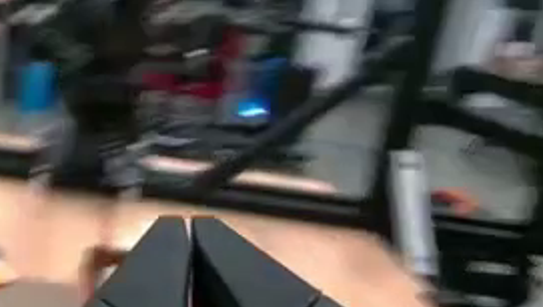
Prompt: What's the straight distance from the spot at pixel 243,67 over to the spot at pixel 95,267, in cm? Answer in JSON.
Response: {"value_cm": 385.2}

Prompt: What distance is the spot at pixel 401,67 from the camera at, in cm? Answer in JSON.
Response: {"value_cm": 79.8}

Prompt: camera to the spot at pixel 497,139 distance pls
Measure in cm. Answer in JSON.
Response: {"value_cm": 92.7}

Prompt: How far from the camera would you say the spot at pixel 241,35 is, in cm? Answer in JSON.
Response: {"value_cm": 420.4}

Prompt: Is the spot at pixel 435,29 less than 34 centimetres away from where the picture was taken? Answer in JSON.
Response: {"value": false}

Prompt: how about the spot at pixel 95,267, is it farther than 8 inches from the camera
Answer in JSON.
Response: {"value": true}

